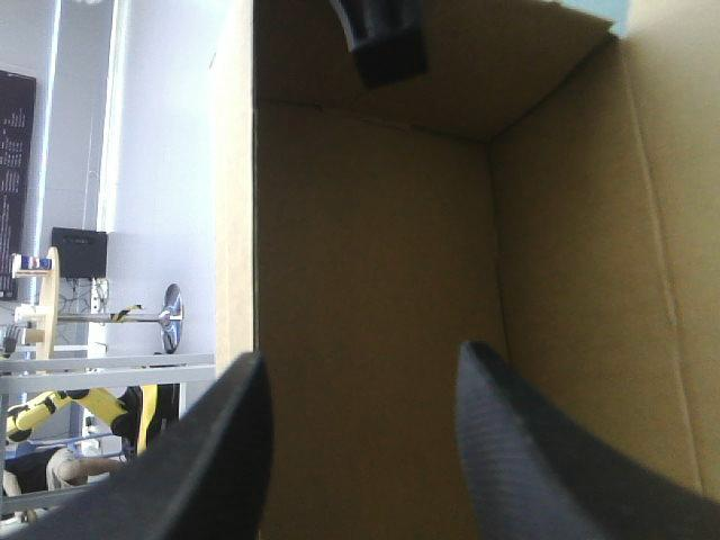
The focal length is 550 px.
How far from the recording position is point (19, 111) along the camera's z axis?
311.3cm

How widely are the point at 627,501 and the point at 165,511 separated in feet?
0.172

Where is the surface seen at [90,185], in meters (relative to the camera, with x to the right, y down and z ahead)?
(-1.594, -0.345, 3.375)

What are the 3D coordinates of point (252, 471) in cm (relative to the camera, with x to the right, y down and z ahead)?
(-1.9, 4.2, 10.2)

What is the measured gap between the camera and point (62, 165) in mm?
3278

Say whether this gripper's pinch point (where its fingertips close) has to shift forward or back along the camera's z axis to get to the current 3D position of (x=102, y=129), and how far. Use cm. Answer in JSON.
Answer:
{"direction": "forward", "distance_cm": 329.9}

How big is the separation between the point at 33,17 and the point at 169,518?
12.494ft

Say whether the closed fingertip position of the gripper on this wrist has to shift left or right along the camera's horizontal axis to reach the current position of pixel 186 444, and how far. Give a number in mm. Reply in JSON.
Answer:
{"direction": "left", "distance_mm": 26}

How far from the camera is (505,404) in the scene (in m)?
0.090

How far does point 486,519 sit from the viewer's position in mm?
99

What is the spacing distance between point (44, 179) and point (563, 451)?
142.85 inches

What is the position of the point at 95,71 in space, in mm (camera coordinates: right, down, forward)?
(-1562, -1028, 3372)

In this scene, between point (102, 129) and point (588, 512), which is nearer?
point (588, 512)

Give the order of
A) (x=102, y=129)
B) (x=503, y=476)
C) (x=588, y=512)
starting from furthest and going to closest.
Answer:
(x=102, y=129) > (x=503, y=476) > (x=588, y=512)

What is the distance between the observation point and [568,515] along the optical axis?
62 mm

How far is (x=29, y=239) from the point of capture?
314.5 centimetres

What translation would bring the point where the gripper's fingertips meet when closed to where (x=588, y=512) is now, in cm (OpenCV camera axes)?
(2.4, -0.2, -5.9)

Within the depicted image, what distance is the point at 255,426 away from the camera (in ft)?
0.340

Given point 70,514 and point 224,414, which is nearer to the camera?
point 70,514

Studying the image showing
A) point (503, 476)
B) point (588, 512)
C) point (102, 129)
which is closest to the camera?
point (588, 512)

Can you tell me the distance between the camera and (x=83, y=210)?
3352 millimetres

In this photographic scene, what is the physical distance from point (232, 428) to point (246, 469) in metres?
0.014

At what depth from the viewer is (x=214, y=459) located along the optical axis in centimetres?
8.0

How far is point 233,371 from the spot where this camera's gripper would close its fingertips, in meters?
0.030

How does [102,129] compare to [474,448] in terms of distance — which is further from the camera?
[102,129]

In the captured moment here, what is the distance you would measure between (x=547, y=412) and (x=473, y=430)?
2.0 centimetres
